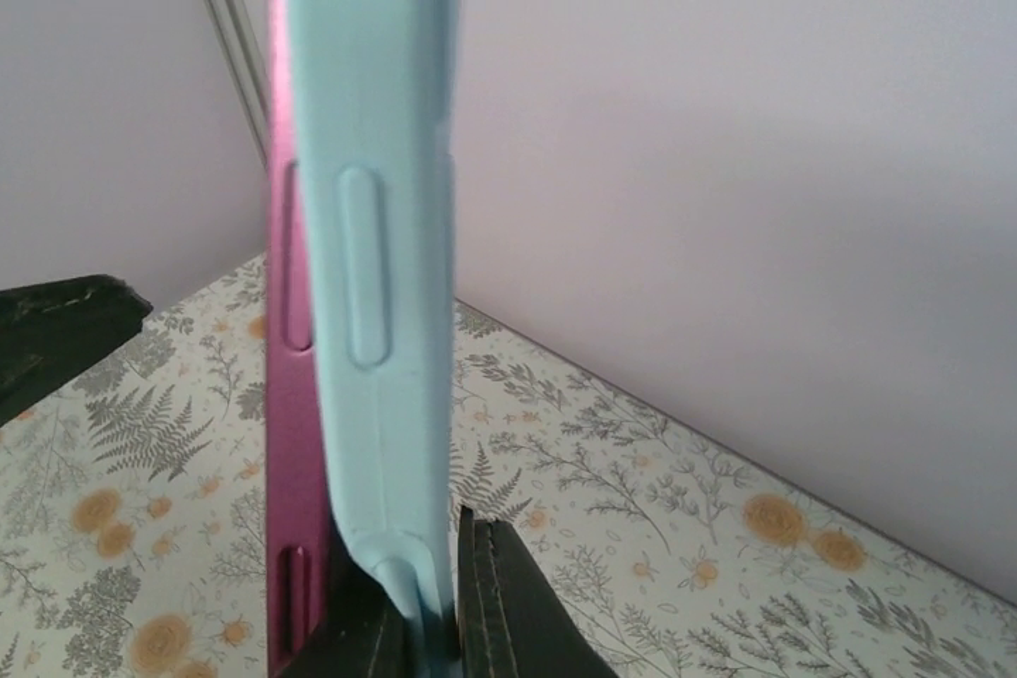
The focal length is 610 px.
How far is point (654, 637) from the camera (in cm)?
37.5
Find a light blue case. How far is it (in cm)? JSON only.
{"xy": [373, 45], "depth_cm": 4.4}
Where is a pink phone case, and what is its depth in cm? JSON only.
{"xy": [298, 495], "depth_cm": 6.3}
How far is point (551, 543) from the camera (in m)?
0.43
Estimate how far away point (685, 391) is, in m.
0.47
